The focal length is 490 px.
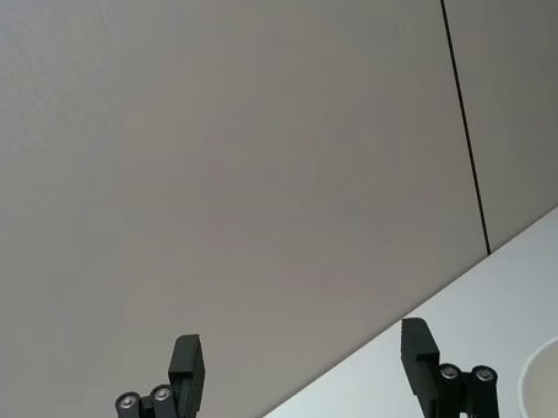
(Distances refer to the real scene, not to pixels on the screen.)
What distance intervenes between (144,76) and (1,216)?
0.116 m

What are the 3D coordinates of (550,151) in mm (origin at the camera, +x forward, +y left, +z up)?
(526, -300, 64)

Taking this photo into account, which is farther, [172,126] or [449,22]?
[449,22]

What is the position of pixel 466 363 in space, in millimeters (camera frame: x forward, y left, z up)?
(378, -145, -119)

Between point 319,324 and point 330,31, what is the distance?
233 mm

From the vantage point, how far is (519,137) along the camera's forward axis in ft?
1.629

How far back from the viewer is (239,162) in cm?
34.2

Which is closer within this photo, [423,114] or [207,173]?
[207,173]

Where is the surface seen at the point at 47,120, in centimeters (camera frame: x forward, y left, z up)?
(27.7, 13.4, 5.1)

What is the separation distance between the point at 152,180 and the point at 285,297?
5.48 inches

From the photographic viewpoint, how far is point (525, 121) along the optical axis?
0.498 meters

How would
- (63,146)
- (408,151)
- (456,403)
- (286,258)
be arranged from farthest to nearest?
1. (408,151)
2. (286,258)
3. (63,146)
4. (456,403)

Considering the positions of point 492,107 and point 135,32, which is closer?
point 135,32

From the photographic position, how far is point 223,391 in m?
0.364

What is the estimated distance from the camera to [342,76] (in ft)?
1.230

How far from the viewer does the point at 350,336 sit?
42.0cm

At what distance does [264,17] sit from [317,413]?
0.966ft

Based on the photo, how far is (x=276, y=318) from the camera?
1.242 feet

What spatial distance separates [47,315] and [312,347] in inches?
8.01

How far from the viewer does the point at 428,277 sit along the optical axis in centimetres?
45.9

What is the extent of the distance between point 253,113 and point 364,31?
0.120m

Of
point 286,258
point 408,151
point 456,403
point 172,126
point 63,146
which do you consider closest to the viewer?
point 456,403

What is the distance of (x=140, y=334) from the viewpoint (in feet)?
1.067
